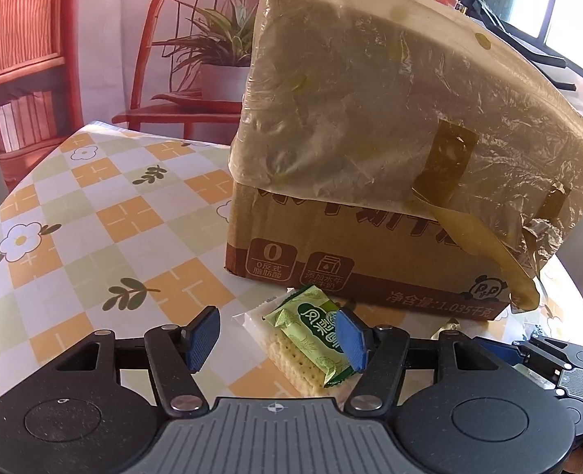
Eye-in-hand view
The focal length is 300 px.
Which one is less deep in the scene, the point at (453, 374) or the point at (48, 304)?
Going with the point at (453, 374).
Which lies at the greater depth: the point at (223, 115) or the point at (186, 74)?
That's the point at (223, 115).
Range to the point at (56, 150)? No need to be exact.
It's roughly 34 centimetres from the lens.
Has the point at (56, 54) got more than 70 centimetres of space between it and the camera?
No
